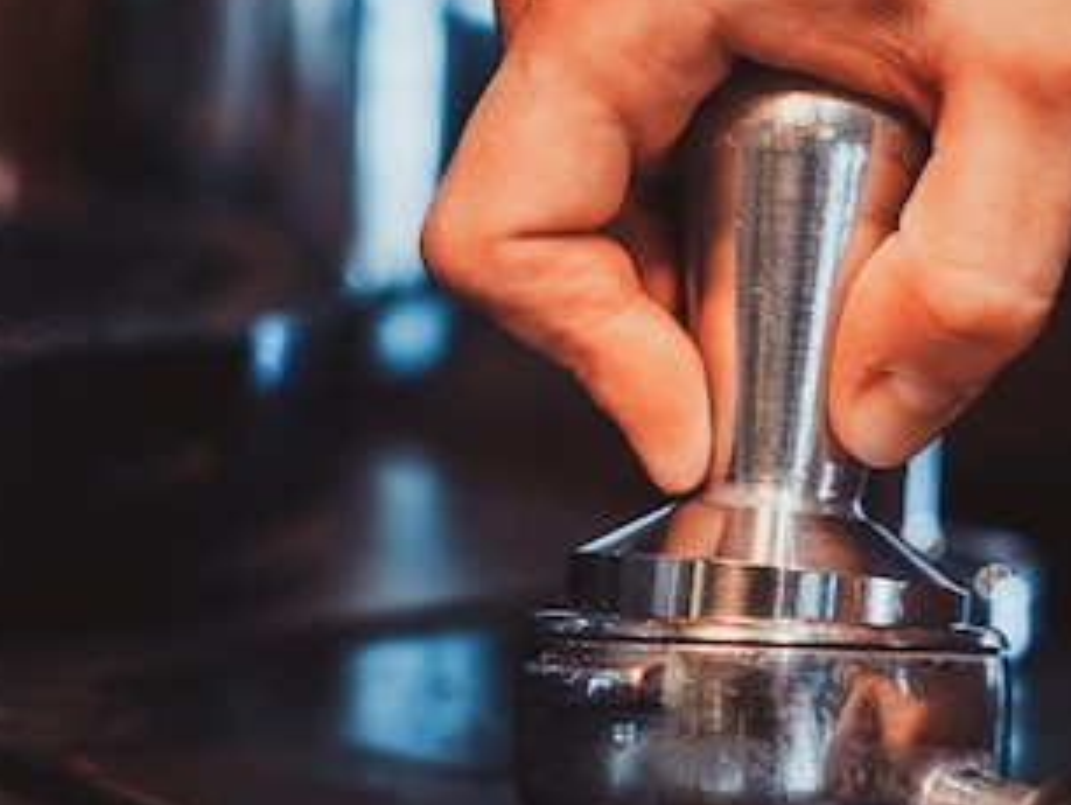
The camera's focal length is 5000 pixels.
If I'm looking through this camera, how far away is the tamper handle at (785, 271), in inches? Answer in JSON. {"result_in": 29.4}
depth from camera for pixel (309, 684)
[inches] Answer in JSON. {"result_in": 34.3}
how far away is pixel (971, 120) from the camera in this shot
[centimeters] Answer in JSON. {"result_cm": 72.7}
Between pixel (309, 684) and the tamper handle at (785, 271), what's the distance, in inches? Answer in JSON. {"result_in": 6.3}
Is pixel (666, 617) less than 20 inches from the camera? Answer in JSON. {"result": false}
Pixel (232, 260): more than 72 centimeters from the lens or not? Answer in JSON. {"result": true}
